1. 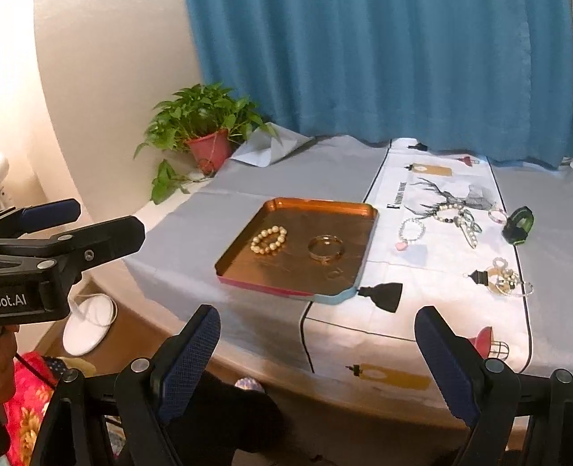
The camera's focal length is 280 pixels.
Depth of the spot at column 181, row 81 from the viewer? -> Around 839 mm.
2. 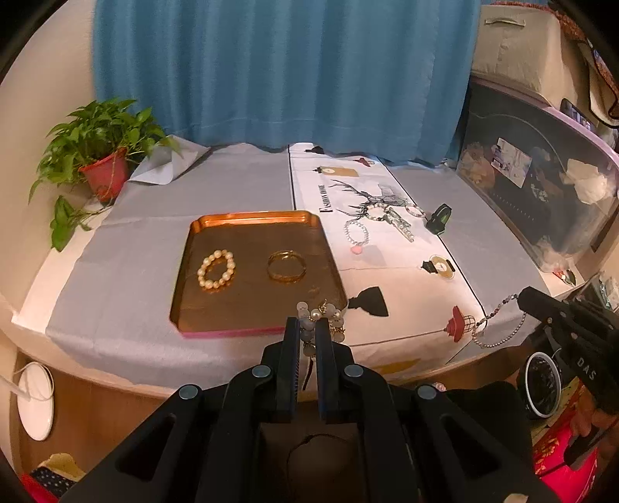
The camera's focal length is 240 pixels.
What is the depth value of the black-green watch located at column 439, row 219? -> It's 461 mm away.
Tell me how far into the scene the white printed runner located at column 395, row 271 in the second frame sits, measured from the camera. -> Its depth is about 394 mm.
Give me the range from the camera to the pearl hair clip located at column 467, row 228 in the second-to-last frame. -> The pearl hair clip located at column 467, row 228 in the second-to-last frame sits about 433 mm away.
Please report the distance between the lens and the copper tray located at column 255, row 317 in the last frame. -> Around 312 mm.
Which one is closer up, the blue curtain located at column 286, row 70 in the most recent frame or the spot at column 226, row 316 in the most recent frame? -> I'd say the spot at column 226, row 316 in the most recent frame.
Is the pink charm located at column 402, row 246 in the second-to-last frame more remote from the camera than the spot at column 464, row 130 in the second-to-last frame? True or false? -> false
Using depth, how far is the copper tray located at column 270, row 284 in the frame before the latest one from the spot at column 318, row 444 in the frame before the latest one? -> It comes to 545 mm.
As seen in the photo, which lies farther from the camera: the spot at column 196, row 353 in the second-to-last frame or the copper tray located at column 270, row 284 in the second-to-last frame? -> The copper tray located at column 270, row 284 in the second-to-last frame is farther.
